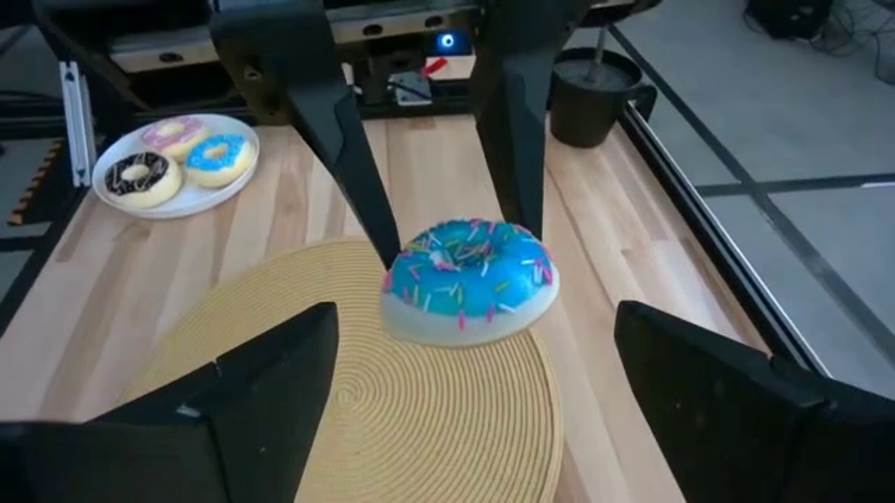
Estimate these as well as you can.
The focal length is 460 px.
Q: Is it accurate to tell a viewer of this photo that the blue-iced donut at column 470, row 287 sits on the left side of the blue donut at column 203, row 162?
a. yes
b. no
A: b
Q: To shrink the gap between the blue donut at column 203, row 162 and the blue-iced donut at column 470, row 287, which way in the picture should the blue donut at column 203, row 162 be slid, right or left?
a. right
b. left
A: a
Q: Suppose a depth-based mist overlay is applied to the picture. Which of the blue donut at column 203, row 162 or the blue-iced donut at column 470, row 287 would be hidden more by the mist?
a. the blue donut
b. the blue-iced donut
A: a
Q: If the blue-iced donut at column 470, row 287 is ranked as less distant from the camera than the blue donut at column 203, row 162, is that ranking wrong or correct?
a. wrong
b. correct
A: b
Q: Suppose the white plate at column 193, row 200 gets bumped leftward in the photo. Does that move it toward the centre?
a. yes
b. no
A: b
